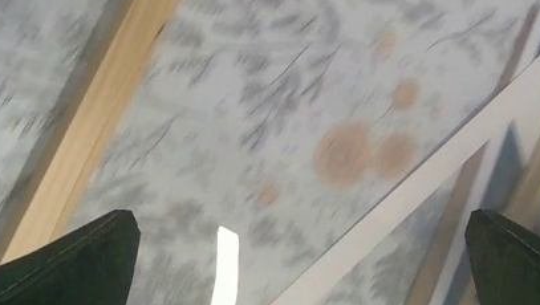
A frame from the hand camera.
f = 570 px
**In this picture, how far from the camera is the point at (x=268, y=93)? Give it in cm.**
29.2 cm

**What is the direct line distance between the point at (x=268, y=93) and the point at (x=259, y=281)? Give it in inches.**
4.2 in

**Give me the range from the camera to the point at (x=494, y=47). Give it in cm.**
36.6 cm

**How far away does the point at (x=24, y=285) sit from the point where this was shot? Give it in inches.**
3.8 in

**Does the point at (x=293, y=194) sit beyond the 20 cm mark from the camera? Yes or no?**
Yes

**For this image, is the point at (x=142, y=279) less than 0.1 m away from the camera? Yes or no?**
No

